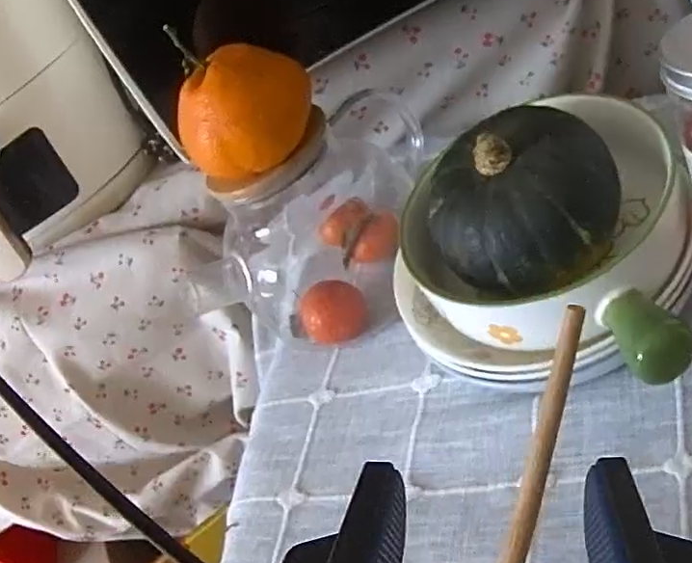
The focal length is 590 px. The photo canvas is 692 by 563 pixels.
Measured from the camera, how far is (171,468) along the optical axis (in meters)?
0.670

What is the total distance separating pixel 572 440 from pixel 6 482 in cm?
56.5

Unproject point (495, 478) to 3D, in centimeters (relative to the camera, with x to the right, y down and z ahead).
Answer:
(7.2, 9.8, 33.6)

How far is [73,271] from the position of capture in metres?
0.575

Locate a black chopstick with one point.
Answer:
[98,478]

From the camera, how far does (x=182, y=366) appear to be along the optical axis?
2.053ft

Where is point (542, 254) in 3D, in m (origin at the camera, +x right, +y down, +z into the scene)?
(0.089, -0.013, 0.313)

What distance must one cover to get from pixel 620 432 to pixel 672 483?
0.128ft

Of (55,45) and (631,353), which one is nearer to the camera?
(631,353)

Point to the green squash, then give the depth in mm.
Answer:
(527, 208), 313 mm

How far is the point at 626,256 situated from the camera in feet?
0.957

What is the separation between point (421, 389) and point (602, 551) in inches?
12.00

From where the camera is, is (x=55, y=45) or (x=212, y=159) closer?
(x=212, y=159)

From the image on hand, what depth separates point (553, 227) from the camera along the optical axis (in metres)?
0.310

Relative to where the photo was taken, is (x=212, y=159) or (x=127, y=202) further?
(x=127, y=202)

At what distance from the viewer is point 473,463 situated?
1.144 ft

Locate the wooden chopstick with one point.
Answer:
(527, 536)

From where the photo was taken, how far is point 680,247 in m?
0.307

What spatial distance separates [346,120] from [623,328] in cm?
23.6

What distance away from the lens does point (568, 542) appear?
0.292 meters
